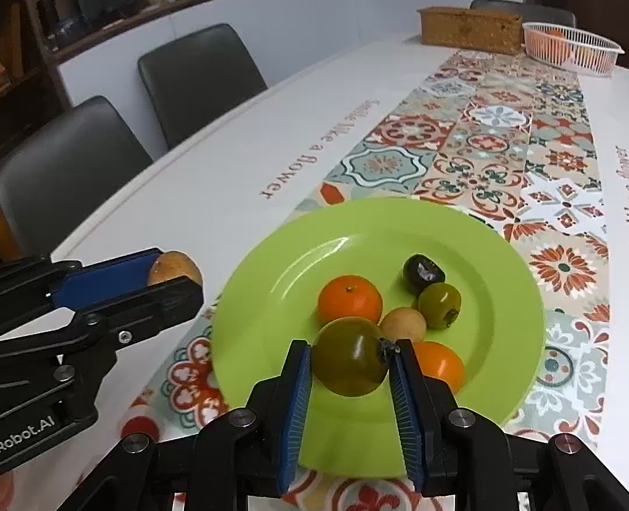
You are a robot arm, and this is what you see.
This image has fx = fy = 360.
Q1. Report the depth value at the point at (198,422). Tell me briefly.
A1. Estimated at 21 centimeters.

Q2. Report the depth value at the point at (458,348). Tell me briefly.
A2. Estimated at 21 centimeters.

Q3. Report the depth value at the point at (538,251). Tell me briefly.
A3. Estimated at 25 centimeters.

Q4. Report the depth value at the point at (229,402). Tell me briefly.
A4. Estimated at 19 centimeters.

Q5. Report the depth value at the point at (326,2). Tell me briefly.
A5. Estimated at 139 centimeters.

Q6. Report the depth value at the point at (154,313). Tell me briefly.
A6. Estimated at 12 centimeters.

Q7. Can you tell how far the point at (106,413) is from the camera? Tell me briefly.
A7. 22 centimeters.

